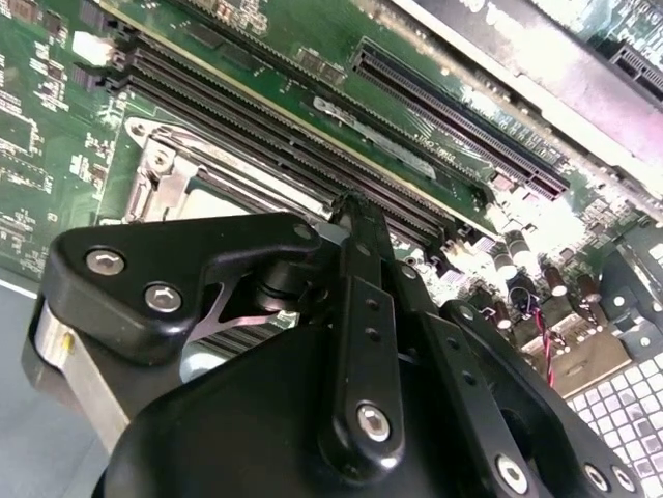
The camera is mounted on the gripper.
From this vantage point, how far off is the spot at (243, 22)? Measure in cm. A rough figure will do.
The spot at (243, 22) sits about 13 centimetres away.
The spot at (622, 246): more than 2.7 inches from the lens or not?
Yes
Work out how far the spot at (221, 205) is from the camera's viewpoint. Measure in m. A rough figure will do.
Its depth is about 0.17 metres.
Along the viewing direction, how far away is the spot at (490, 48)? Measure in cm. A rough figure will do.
7 centimetres.
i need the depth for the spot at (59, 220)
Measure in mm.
Maybe 192 millimetres.
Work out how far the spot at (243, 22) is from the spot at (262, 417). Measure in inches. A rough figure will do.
approx 5 inches
